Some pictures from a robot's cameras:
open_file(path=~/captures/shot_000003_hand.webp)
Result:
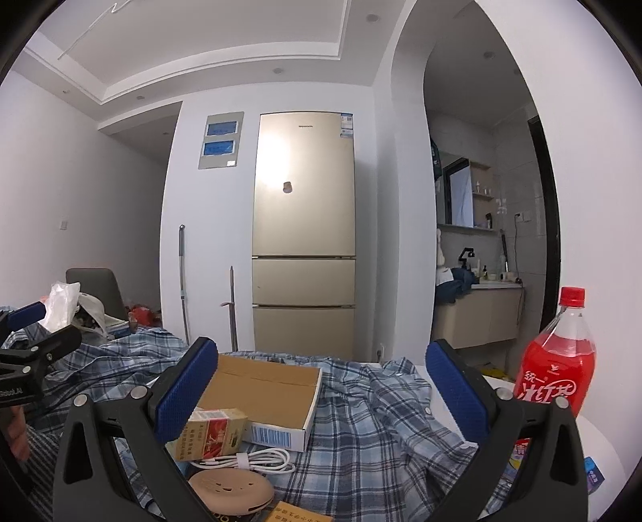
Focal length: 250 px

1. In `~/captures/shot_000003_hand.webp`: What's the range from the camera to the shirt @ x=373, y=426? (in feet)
Around 0.9 feet.
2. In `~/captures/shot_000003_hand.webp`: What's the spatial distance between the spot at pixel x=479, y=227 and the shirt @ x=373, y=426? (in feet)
They're about 6.5 feet apart.
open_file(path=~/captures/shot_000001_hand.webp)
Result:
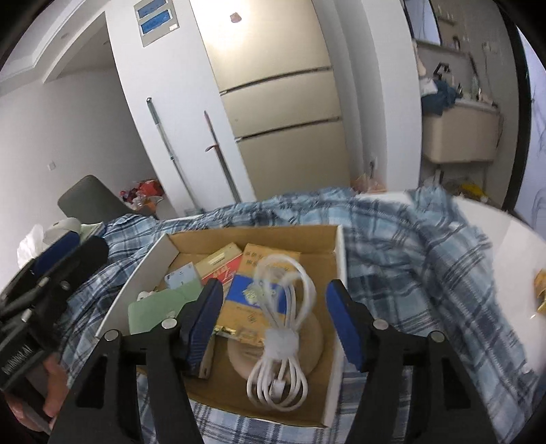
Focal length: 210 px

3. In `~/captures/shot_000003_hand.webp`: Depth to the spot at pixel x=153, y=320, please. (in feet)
Estimated at 8.7 feet.
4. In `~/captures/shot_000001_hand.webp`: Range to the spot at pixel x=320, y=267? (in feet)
Roughly 0.7 feet from the viewpoint.
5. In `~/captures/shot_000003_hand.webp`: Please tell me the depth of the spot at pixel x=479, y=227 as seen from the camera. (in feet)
That's 5.7 feet.
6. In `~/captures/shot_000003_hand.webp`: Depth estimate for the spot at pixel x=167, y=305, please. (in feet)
The camera is 5.6 feet from the spot at pixel x=167, y=305.
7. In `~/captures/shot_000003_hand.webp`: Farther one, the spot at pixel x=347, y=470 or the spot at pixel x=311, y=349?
The spot at pixel x=311, y=349 is farther.
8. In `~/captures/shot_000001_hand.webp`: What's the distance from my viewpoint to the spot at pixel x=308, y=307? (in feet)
Roughly 0.5 feet.
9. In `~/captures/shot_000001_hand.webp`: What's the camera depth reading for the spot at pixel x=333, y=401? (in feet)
0.3 feet or so.
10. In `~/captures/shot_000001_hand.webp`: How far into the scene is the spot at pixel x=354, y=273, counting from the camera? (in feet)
The depth is 0.7 feet.
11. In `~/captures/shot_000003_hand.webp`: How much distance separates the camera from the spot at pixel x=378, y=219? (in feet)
5.6 feet or so.
